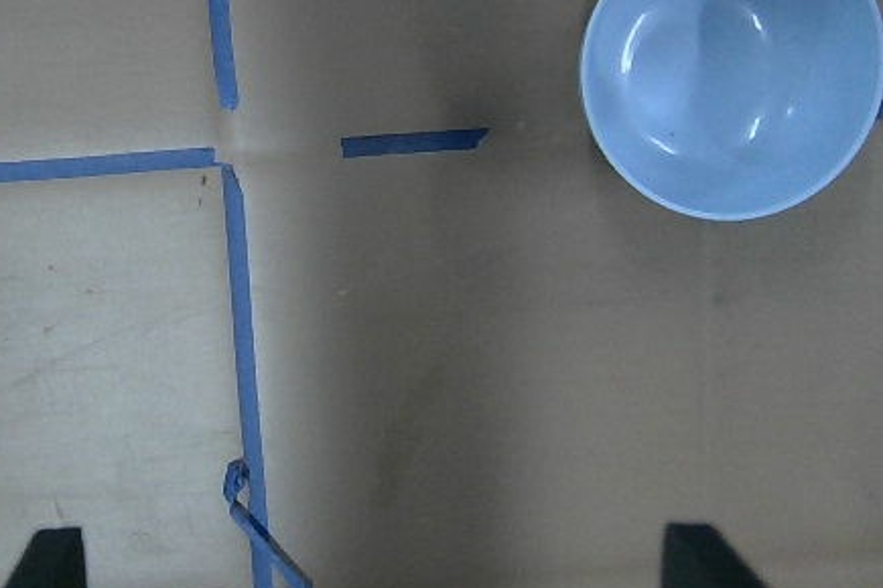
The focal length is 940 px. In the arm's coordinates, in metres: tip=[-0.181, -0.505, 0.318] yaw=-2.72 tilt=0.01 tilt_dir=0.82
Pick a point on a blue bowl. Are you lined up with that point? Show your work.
Blue bowl: at (735, 41)
Going straight down, the gripper lands at: (333, 243)
Error right in the picture ≈ 0.197 m
Error up in the picture ≈ 0.099 m
Picture right, in the arm's axes = (cos(yaw), sin(yaw)) = (cos(-2.72), sin(-2.72)) = (-0.912, -0.409)
Picture up, in the arm's axes = (-sin(yaw), cos(yaw)) = (0.409, -0.912)
Move = error right × picture right + error up × picture up = 0.197 × (-0.912, -0.409) + 0.099 × (0.409, -0.912) = (-0.139, -0.171) m
Target = tip + move = (-0.181, -0.505) + (-0.139, -0.171) = (-0.320, -0.676) m
Distance to move = √((-0.139)² + (-0.171)²) = 0.220 m
Lined up (within 0.02 m)? 0.220 ≥ 0.02, so no
